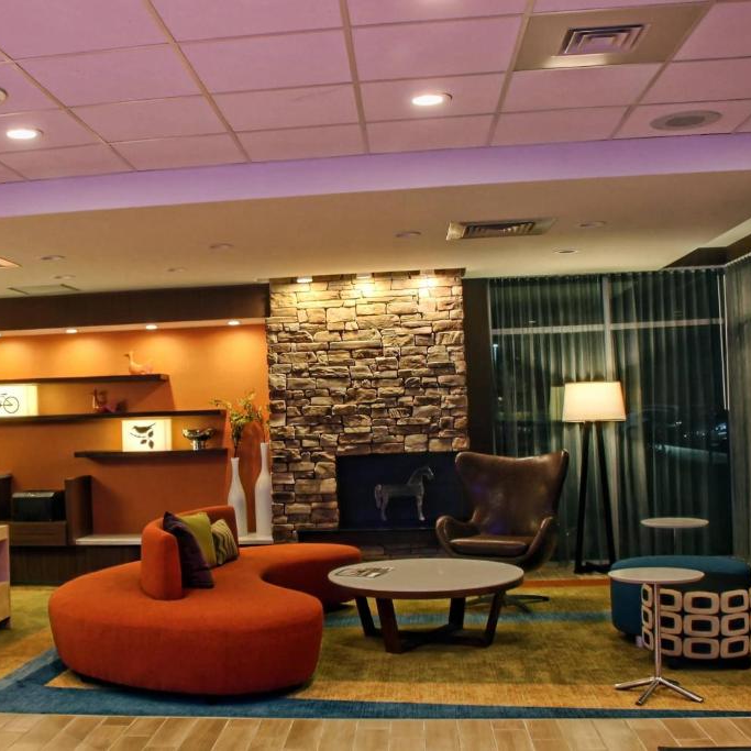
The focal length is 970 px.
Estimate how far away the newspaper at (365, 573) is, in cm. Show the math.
Edge pixels: (332, 572), (388, 572)
Physical size: about 33.4 cm
Size in pixels = 388 - 332 = 56 px
Distance = focal length * physical size / size in pixels = 970 * 33.4 / 56 = 578.5 cm
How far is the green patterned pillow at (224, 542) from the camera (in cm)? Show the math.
Edge pixels: (221, 518), (228, 562)
Physical size: about 30.0 cm
Size in pixels = sqrt((228 - 221)^2 + (562 - 518)^2) = 45 px
Distance = focal length * physical size / size in pixels = 970 * 30.0 / 45 = 646.7 cm
